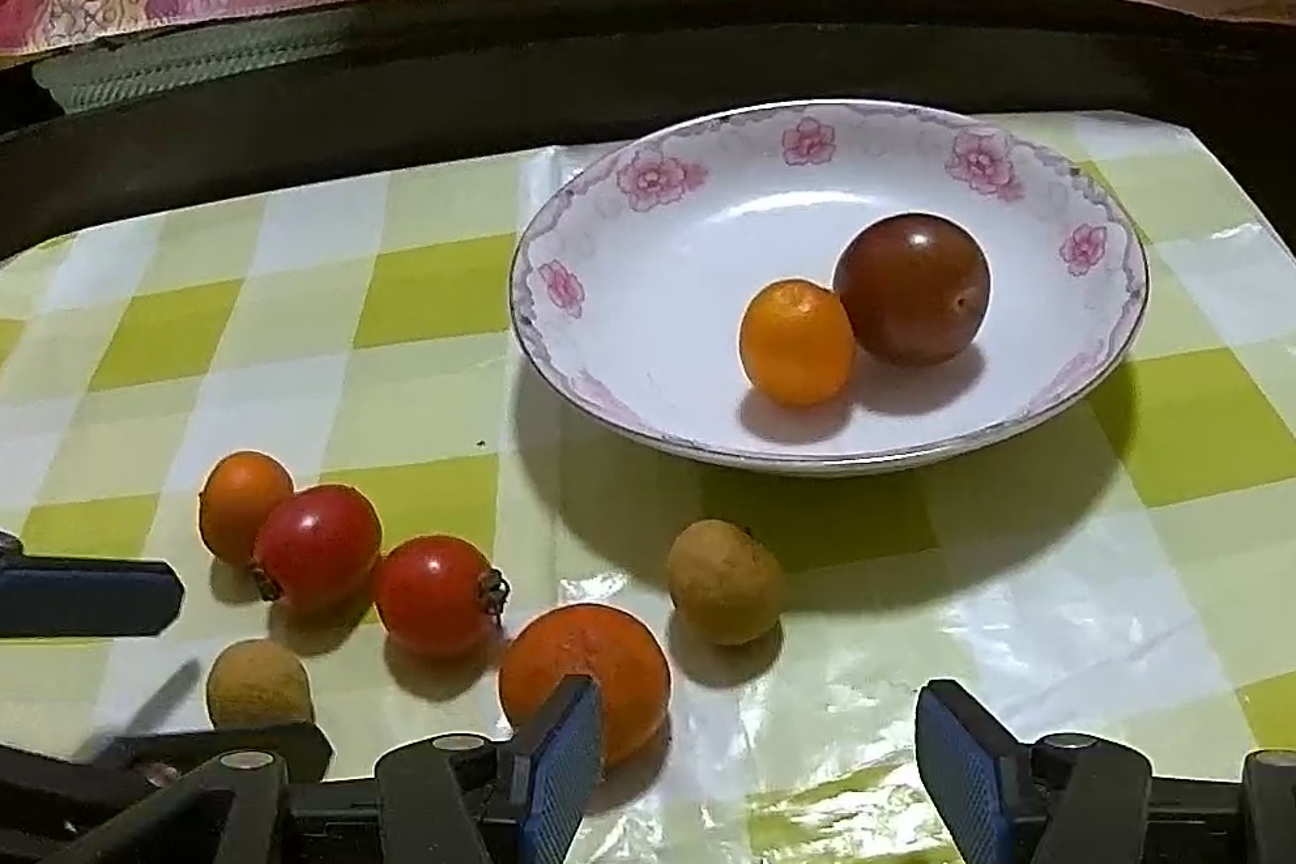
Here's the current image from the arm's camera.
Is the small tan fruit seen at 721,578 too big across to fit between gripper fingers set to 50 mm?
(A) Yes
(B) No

B

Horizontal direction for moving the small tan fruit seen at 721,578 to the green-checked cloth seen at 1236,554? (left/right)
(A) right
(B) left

A

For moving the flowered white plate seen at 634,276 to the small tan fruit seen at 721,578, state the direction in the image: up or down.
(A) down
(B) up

A

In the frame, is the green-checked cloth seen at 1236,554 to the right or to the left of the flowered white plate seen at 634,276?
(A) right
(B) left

A

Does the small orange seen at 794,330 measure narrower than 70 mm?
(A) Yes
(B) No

A

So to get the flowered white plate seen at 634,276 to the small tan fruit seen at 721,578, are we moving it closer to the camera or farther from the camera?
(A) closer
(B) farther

A

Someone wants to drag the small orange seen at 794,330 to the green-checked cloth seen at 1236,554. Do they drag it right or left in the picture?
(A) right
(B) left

A

